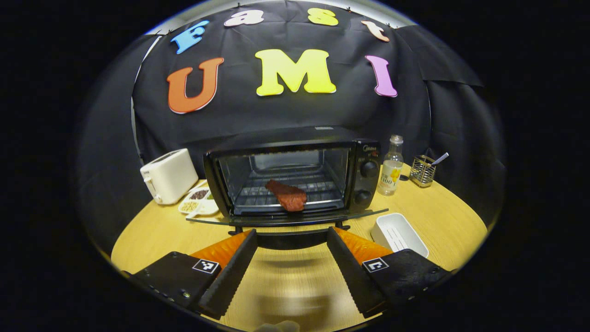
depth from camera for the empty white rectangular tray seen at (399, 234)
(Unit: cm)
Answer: Around 21.4 cm
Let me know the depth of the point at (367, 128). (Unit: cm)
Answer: Around 59.2 cm
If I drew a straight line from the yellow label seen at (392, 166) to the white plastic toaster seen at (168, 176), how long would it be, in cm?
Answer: Around 65.9 cm
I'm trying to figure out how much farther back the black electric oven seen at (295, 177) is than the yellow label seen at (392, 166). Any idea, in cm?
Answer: Around 9.3 cm
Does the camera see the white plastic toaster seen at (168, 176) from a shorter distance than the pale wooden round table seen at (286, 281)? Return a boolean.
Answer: False
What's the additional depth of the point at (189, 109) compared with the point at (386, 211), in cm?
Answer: Around 19.9 cm
